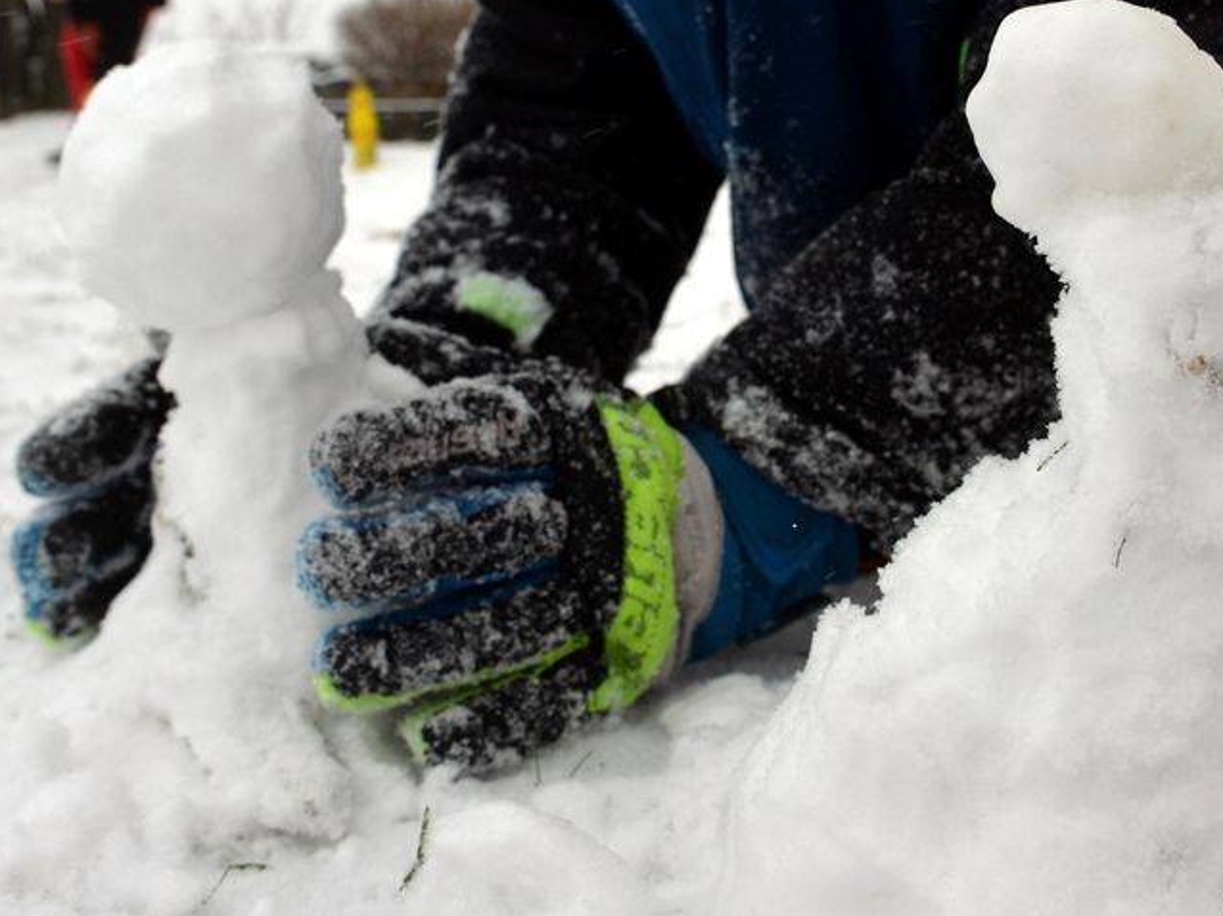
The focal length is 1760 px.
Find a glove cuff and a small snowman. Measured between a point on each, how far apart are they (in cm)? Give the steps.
Glove cuff: at (696, 550), depth ≈ 61.6 cm
Small snowman: at (240, 386), depth ≈ 59.6 cm
Difference in the image plane ≈ 16.5 cm
Depth difference = 61.6 - 59.6 = 2.0 cm
Total distance = sqrt(difference in the image plane^2 + depth difference^2) = sqrt(16.5^2 + 2.0^2) = 16.6 cm
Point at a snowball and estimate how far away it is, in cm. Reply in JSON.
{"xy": [202, 186], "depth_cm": 56.0}
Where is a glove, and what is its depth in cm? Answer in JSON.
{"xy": [537, 560], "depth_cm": 57.8}
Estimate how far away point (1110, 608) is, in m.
0.399
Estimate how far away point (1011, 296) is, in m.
0.607
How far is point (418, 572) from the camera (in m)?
0.559
